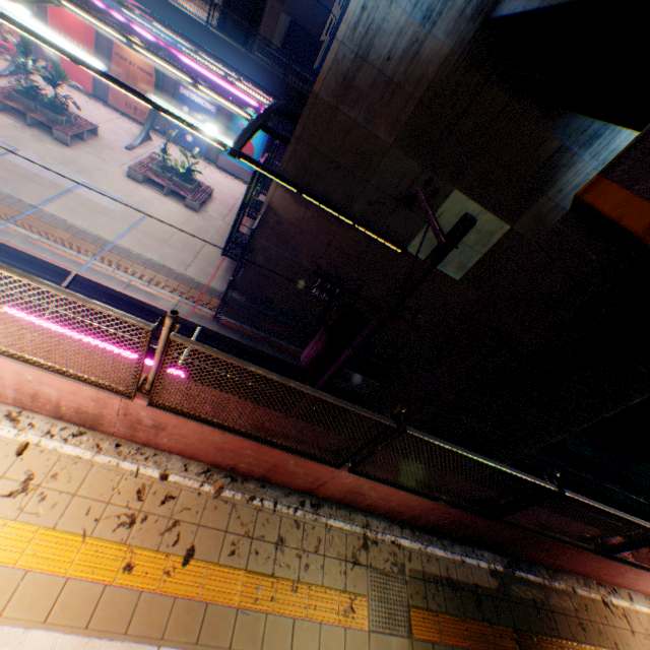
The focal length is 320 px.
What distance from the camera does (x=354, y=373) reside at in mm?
16578

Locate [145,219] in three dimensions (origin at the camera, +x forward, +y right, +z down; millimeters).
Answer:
(16297, -8989, -5271)

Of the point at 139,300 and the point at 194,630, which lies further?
the point at 139,300

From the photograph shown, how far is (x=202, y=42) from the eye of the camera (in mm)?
19359

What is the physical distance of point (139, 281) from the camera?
13.6 metres

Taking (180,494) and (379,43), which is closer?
(180,494)

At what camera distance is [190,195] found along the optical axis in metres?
18.6

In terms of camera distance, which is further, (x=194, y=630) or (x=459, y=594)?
(x=459, y=594)

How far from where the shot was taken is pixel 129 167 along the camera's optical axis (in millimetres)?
17516

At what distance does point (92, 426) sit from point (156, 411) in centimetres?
100

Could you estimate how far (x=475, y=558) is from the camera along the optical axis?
5.56m

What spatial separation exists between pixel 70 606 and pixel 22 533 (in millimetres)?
836

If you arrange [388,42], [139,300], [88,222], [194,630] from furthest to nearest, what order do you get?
1. [88,222]
2. [139,300]
3. [388,42]
4. [194,630]

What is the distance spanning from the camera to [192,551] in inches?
146

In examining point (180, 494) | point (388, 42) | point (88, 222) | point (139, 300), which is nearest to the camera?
point (180, 494)

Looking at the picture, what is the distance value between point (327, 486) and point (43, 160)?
786 inches

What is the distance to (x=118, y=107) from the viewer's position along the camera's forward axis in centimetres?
2169

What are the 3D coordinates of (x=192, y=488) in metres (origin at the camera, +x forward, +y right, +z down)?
(4.14, -1.69, 2.08)

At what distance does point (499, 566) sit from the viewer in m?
5.69

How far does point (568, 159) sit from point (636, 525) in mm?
11743

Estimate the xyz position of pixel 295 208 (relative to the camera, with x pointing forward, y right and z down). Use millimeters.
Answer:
(13391, -1234, -4791)

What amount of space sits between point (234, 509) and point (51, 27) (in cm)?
2921

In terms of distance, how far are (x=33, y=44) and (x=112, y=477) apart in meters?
27.8
